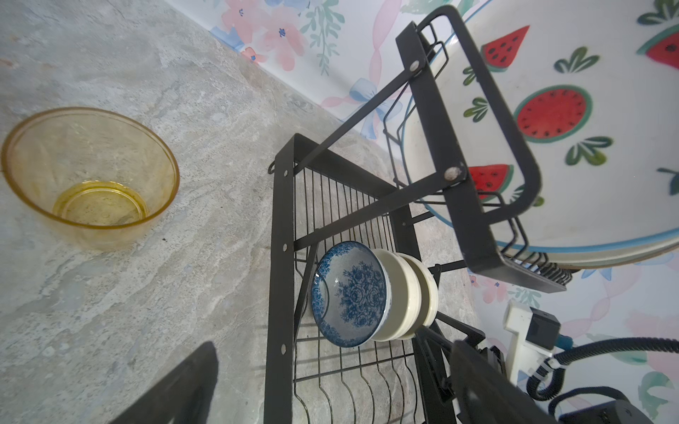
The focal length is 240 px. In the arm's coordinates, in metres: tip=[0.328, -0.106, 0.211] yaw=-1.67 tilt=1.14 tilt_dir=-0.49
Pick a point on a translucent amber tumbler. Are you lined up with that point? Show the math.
Translucent amber tumbler: at (69, 140)
Where the gripper would land if lowered vertically: (195, 363)
Offset right in the picture: about -0.134 m
Offset up in the picture: about 0.127 m
Picture right, in the arm's axes = (cos(yaw), sin(yaw)) = (cos(-1.67), sin(-1.67)) = (-0.099, -0.995)
Picture up, in the arm's axes = (-sin(yaw), cos(yaw)) = (0.995, -0.099)
Move = offset right * picture right + offset up * picture up = -0.134 * (-0.099, -0.995) + 0.127 * (0.995, -0.099) = (0.140, 0.121) m
Target = tip + move = (0.328, -0.106) + (0.140, 0.121) = (0.468, 0.015) m
Length of the move = sqrt(0.140^2 + 0.121^2) = 0.185 m
Lined up (within 0.02 m)? 0.185 >= 0.02, so no
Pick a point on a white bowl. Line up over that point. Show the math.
White bowl: at (406, 295)
Where the gripper would land if lowered vertically: (195, 363)
Offset right in the picture: about 0.192 m
Offset up in the picture: about 0.066 m
Picture right, in the arm's axes = (cos(yaw), sin(yaw)) = (cos(-1.67), sin(-1.67)) = (-0.099, -0.995)
Picture up, in the arm's axes = (-sin(yaw), cos(yaw)) = (0.995, -0.099)
Move = offset right * picture right + offset up * picture up = 0.192 * (-0.099, -0.995) + 0.066 * (0.995, -0.099) = (0.047, -0.198) m
Target = tip + move = (0.328, -0.106) + (0.047, -0.198) = (0.375, -0.304) m
Length of the move = sqrt(0.047^2 + (-0.198)^2) = 0.204 m
Lined up already (within 0.02 m)? 0.204 >= 0.02, so no
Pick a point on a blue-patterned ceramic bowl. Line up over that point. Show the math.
Blue-patterned ceramic bowl: at (350, 289)
Where the gripper would land if lowered vertically: (195, 363)
Offset right in the picture: about 0.164 m
Offset up in the picture: about 0.083 m
Picture right, in the arm's axes = (cos(yaw), sin(yaw)) = (cos(-1.67), sin(-1.67)) = (-0.099, -0.995)
Picture up, in the arm's axes = (-sin(yaw), cos(yaw)) = (0.995, -0.099)
Move = offset right * picture right + offset up * picture up = 0.164 * (-0.099, -0.995) + 0.083 * (0.995, -0.099) = (0.066, -0.171) m
Target = tip + move = (0.328, -0.106) + (0.066, -0.171) = (0.394, -0.277) m
Length of the move = sqrt(0.066^2 + (-0.171)^2) = 0.183 m
Lined up already (within 0.02 m)? 0.183 >= 0.02, so no
